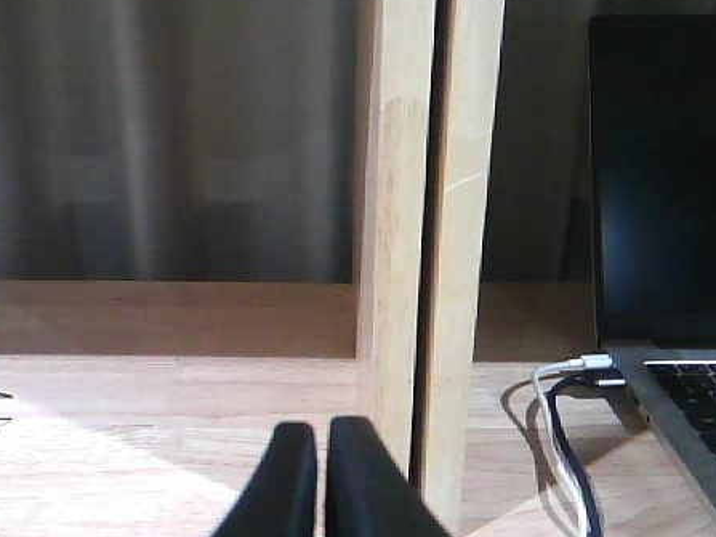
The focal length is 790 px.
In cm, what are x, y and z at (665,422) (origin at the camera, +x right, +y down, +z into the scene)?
(16.4, 8.3, 43.6)

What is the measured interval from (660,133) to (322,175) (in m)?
0.267

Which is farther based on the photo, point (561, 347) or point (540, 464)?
point (561, 347)

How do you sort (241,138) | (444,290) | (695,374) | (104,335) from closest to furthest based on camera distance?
(444,290)
(695,374)
(104,335)
(241,138)

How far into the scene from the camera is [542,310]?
591mm

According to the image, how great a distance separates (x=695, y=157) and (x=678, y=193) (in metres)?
0.026

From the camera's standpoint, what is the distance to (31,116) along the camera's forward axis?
641mm

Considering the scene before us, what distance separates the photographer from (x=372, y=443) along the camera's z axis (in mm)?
105

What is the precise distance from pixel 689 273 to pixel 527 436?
0.172 meters

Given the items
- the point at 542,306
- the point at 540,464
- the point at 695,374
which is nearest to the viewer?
the point at 540,464

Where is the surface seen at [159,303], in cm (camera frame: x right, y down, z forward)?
(-14.6, 2.6, 57.8)

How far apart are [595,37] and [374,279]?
308 mm

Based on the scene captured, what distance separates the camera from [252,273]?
702 mm

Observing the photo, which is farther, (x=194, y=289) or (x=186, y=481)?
(x=194, y=289)

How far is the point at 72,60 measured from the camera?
2.055ft

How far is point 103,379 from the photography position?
0.469 m

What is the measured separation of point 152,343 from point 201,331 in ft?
0.118

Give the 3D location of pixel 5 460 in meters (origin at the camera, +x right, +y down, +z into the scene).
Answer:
(-0.175, 0.096, 0.389)

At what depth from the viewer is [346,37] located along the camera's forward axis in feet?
2.064

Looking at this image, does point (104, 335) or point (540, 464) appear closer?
point (540, 464)

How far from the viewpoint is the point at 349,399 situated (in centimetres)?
46.1

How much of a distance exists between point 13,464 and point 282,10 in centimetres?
39.8

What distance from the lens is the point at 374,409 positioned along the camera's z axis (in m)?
0.330
